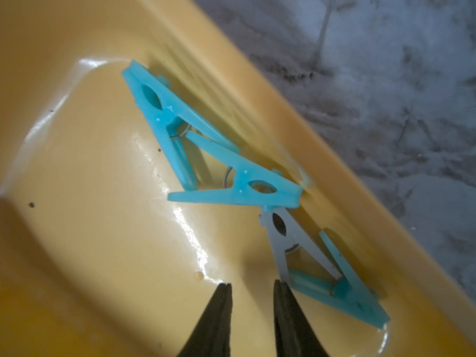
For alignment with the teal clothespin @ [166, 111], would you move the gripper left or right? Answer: Left
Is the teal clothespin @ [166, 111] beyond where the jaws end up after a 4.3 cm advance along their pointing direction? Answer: No
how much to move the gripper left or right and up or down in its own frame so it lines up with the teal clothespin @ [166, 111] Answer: 3.7 cm left and 7.3 cm up
